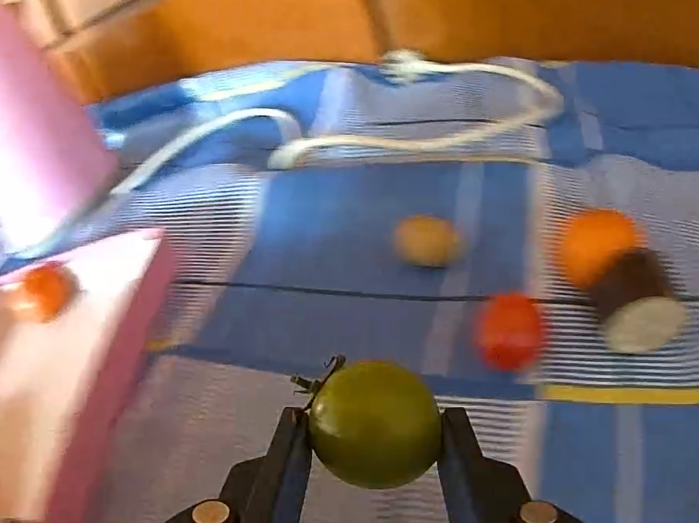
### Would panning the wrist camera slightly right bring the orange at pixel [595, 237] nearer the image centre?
Yes

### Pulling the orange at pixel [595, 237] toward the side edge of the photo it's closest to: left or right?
Right

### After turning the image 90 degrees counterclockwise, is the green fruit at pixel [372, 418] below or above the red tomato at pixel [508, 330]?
Below

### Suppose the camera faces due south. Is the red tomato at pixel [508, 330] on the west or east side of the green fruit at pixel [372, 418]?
West

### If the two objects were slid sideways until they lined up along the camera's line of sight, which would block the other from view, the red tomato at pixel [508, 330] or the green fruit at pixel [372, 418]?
The green fruit

